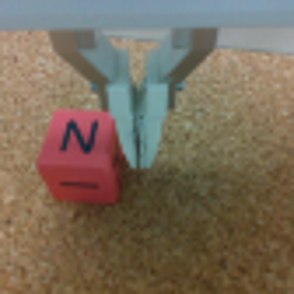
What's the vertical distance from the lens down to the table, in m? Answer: About 0.175 metres
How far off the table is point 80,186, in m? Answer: About 0.017 metres
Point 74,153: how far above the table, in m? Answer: About 0.035 metres
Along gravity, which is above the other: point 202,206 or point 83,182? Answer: Point 83,182
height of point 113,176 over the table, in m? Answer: About 0.023 metres
